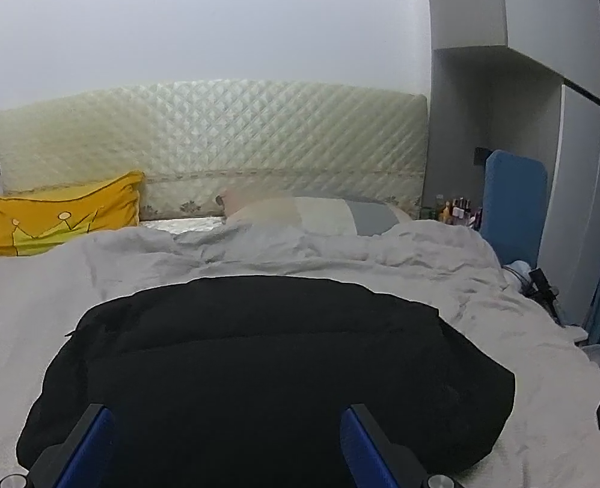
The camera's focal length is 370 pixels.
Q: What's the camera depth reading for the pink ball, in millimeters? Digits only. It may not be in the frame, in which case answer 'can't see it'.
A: can't see it
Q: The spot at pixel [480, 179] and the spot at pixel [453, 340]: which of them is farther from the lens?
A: spot at pixel [480, 179]
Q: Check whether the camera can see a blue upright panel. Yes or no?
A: yes
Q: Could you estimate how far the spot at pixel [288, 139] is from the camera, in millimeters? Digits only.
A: 1350
